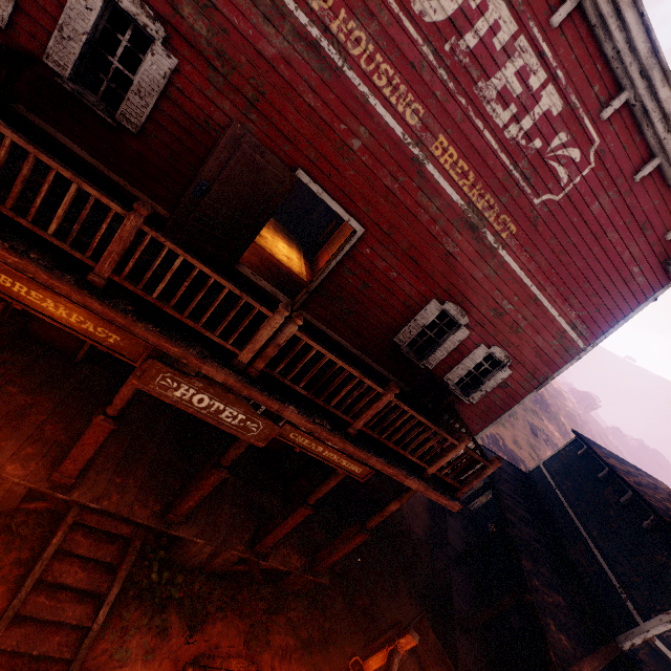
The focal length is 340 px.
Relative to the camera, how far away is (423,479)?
19.7ft

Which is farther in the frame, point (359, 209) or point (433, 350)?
point (433, 350)

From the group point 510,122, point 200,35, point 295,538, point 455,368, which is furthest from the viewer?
point 455,368

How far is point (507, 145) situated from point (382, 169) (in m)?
2.54

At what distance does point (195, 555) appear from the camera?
6.78 meters

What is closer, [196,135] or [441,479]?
[196,135]

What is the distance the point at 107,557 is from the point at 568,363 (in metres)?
11.5

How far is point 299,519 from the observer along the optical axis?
271 inches

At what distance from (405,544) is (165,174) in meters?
13.1

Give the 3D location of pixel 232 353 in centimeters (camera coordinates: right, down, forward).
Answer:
(-145, 26, 472)

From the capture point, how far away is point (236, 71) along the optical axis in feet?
18.3

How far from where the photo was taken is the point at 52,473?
18.0 feet

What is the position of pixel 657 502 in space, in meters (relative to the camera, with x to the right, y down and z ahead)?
(9.96, 5.17, 10.37)

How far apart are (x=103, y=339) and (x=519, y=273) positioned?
8.30m

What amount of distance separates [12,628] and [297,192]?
17.4 m

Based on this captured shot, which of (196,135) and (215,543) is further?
(215,543)

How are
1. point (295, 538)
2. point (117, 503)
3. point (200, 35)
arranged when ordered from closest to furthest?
point (200, 35) → point (117, 503) → point (295, 538)

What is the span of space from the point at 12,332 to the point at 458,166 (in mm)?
9367

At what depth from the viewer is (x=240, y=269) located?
279 inches

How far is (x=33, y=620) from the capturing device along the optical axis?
491 cm

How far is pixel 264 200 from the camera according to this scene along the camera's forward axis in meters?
6.23

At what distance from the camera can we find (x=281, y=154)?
621 cm

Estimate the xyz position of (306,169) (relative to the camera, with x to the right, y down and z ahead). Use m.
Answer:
(-0.55, -3.15, 6.36)
